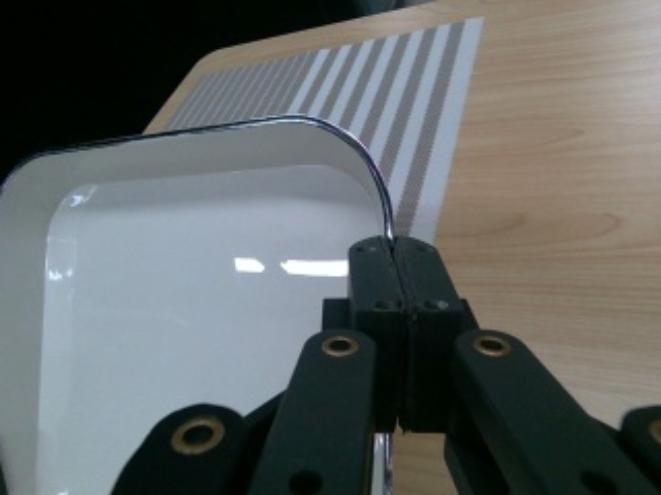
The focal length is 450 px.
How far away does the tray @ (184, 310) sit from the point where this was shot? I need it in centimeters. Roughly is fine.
17 cm
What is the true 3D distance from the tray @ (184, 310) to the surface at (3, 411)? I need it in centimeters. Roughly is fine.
7 cm
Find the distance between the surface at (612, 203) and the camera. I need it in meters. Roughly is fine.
0.21 m
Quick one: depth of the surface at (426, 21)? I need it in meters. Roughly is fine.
0.38 m
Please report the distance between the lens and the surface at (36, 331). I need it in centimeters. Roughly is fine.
18 cm
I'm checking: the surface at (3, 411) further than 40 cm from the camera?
No
